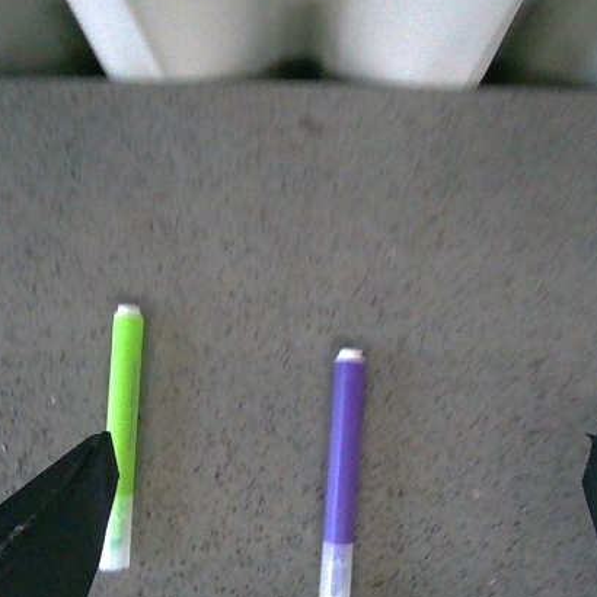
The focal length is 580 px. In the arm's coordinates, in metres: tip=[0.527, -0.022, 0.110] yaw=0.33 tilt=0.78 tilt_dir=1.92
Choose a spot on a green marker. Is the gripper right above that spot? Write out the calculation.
Green marker: pixel (128, 319)
Spot straight below the gripper: (306, 474)
Gap right in the image ≈ -0.092 m
Gap up in the image ≈ 0.075 m
Image right, in the arm's axes = (cos(yaw), sin(yaw)) = (cos(0.33), sin(0.33)) = (0.946, 0.324)
Image up, in the arm's axes = (-sin(yaw), cos(yaw)) = (-0.324, 0.946)
Move = gap right × image right + gap up × image up = -0.092 × (0.946, 0.324) + 0.075 × (-0.324, 0.946) = (-0.111, 0.041) m
Target = tip + move = (0.527, -0.022) + (-0.111, 0.041) = (0.416, 0.019) m
Length of the move = √((-0.111)² + 0.041²) = 0.118 m
Lined up (within 0.02 m)? 0.118 ≥ 0.02, so no
